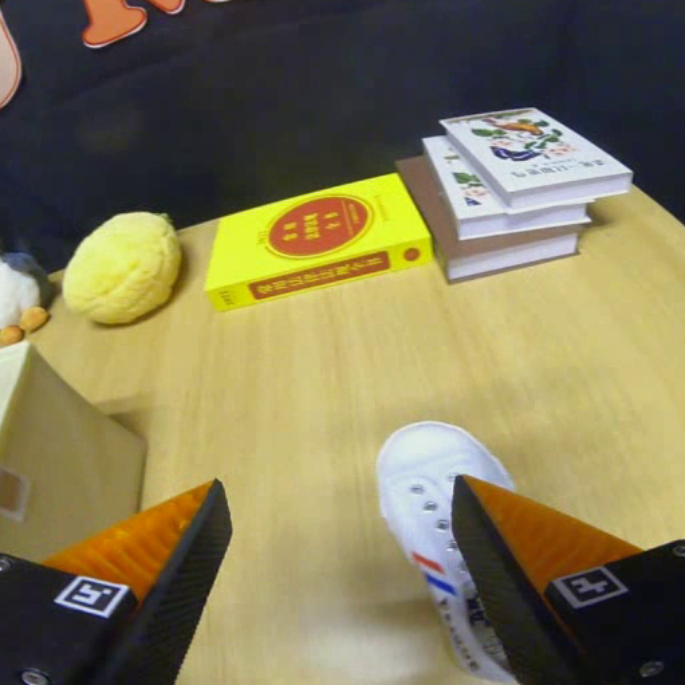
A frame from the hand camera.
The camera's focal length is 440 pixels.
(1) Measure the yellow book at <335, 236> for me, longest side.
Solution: Approximately 26.1 centimetres.
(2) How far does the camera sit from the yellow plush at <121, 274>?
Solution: Approximately 48.9 centimetres.
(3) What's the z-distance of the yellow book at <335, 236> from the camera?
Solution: Approximately 50.4 centimetres.
